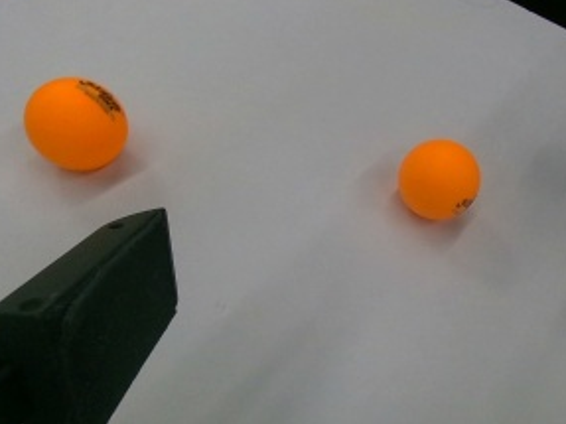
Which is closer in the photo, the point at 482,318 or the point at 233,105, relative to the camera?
the point at 482,318

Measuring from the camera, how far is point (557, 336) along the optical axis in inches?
7.27

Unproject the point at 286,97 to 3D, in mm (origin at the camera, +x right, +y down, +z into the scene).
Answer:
(3, -70, 262)

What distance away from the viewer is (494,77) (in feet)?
1.007

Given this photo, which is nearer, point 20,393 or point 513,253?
point 20,393

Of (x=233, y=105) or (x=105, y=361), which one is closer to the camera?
(x=105, y=361)

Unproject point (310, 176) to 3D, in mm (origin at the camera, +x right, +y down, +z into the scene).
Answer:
(15, -19, 227)

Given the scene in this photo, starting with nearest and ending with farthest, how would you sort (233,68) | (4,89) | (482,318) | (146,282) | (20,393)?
(20,393) → (146,282) → (482,318) → (4,89) → (233,68)

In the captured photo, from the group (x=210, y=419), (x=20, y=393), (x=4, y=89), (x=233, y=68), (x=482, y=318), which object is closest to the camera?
(x=20, y=393)

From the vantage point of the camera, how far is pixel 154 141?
22.9cm

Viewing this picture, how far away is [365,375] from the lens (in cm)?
16.7

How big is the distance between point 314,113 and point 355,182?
0.056 metres

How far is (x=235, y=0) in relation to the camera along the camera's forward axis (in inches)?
12.55

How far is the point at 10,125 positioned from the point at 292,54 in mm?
167

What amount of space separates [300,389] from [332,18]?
10.65 inches

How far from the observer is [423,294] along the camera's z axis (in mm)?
191

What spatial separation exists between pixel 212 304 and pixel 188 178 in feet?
0.226

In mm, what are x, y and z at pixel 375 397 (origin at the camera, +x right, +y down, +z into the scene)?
(36, 72, 162)

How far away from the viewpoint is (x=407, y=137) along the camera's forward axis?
0.840 ft

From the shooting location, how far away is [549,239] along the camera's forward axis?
22.0 cm

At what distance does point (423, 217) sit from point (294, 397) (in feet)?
0.370

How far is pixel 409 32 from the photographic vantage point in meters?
0.328

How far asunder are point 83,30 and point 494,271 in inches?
10.85
